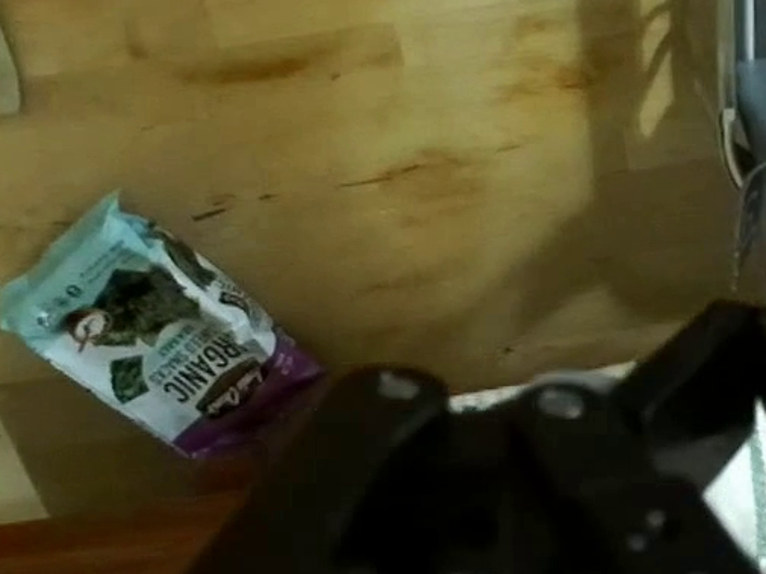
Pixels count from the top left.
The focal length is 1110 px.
the snack bag at (127, 309) width (real)	3.4 in
the snack bag at (127, 309) depth value	20.7 in
the snack bag at (127, 309) span	5.2 in
